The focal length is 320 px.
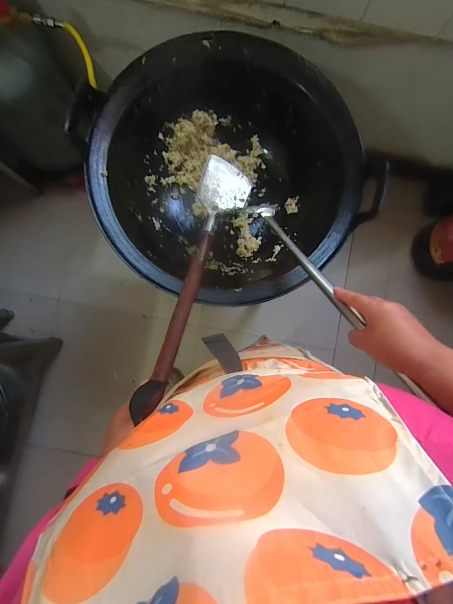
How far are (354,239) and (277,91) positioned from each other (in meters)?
0.828

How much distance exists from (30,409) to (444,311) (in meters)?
1.784

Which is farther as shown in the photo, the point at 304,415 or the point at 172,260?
the point at 172,260

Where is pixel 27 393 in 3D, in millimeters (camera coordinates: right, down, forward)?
(-741, 339, 1173)

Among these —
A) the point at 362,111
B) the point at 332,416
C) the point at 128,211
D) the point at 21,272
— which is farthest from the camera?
the point at 21,272

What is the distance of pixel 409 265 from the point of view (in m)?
1.378

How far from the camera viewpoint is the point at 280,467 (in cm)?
19.0

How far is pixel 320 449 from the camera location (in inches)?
7.67

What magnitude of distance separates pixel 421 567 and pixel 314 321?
4.019 feet

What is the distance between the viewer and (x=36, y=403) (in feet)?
4.118

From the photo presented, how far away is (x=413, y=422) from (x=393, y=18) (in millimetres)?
999

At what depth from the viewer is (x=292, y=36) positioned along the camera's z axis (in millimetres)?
850

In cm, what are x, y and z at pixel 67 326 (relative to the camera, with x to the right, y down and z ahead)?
(-68.6, 10.5, 135.9)

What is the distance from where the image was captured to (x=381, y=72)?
3.041 ft

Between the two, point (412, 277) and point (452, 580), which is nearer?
point (452, 580)

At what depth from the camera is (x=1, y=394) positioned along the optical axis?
41.73 inches

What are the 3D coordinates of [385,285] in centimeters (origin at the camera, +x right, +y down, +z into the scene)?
(68.7, -7.1, 136.8)

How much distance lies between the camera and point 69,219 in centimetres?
128.4

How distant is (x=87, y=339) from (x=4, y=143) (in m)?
0.794

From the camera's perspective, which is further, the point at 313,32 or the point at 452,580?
the point at 313,32

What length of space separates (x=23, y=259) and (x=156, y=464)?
52.48 inches

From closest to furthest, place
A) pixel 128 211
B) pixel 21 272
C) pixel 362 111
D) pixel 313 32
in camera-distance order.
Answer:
pixel 128 211, pixel 313 32, pixel 362 111, pixel 21 272

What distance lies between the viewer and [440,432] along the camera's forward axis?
0.208 metres
